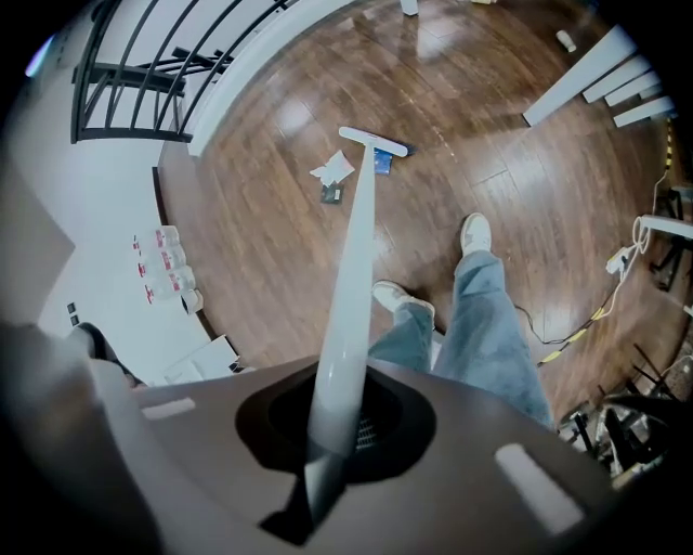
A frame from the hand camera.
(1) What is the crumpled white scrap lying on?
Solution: The crumpled white scrap is lying on the brown wood-look floor.
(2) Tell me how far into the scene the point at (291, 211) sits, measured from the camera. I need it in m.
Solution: It's 0.715 meters away.
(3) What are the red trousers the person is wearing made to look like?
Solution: The trousers are blue, not red, and look like denim.
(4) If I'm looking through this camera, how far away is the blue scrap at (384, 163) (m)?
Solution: Close to 0.502 meters.
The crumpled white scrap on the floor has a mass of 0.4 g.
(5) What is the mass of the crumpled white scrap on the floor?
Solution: The crumpled white scrap has a mass of 0.4 g.
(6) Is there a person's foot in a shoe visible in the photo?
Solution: Yes, there is.
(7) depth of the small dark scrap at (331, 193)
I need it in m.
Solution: That's 0.622 meters.
